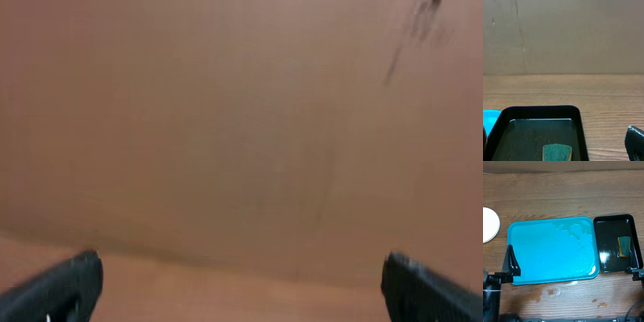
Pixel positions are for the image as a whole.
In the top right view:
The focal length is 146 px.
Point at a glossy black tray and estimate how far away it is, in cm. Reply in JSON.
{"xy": [538, 111], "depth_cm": 36.8}
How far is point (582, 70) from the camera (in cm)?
62.5
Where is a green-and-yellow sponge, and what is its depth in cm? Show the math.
Pixel: (557, 151)
Endpoints: (543, 152), (571, 152)
Size in the image = 571 − 543 = 28 px
Actual size ≈ 5.1 cm
Distance from the camera = focal length × actual size ÷ size in the image = 146 × 5.1 ÷ 28 = 26.6 cm
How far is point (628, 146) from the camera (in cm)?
9.1
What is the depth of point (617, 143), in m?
0.304
